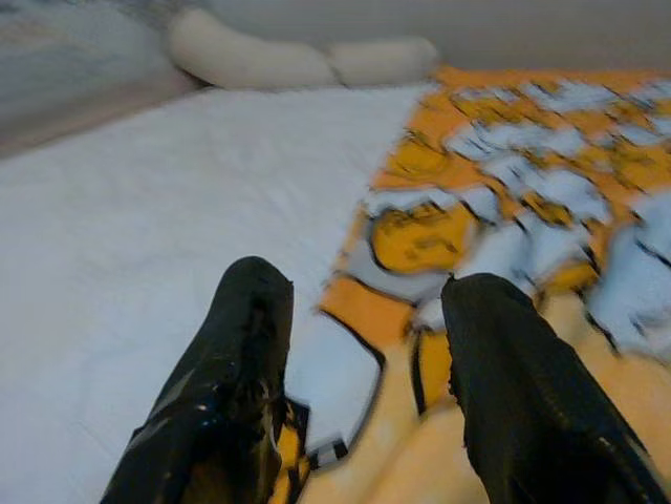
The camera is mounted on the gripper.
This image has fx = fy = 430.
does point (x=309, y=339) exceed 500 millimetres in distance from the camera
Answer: No.
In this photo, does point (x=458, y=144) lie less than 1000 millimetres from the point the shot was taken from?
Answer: Yes.
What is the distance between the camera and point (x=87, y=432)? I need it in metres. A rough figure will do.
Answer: It's about 0.29 metres away.
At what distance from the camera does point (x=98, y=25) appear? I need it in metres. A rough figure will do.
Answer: The depth is 1.05 metres.
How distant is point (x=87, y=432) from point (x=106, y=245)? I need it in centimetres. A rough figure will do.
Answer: About 27 centimetres, straight-line.
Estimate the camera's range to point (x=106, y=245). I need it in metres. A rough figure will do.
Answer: Looks like 0.50 metres.
